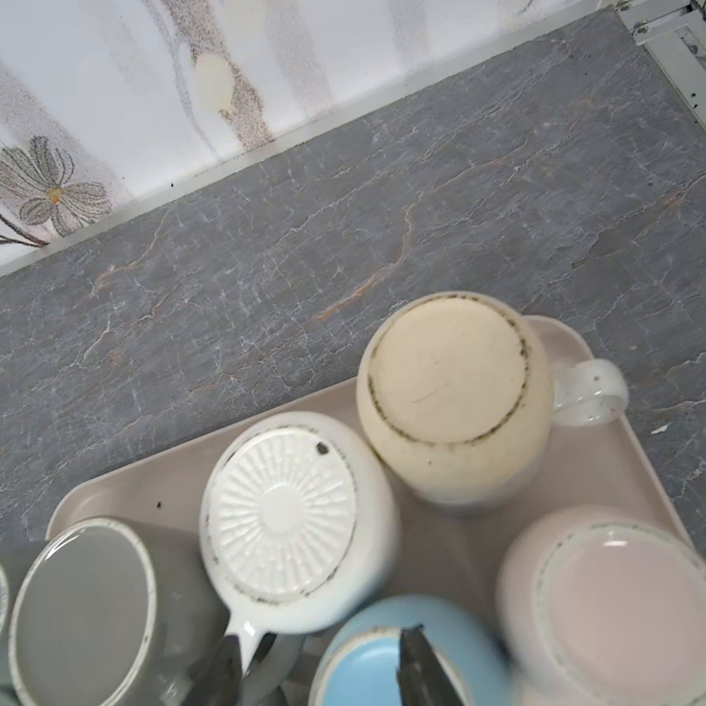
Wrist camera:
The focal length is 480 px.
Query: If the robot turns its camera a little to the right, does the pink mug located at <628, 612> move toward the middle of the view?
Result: Yes
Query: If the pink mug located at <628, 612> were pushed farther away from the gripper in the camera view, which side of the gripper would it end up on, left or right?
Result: Right
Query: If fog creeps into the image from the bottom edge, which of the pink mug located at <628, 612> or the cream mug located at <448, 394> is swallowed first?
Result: The pink mug
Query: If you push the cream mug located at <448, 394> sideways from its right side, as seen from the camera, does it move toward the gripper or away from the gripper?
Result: Toward the gripper
